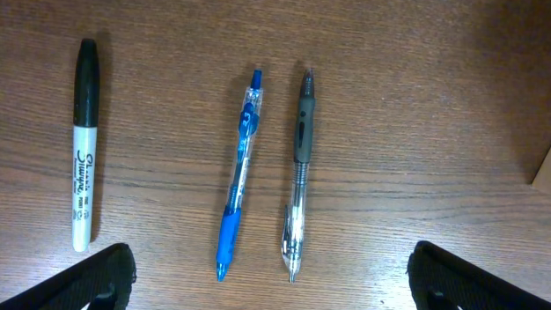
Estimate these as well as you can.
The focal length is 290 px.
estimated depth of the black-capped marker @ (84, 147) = 17cm
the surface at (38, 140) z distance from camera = 18cm
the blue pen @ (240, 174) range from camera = 18cm
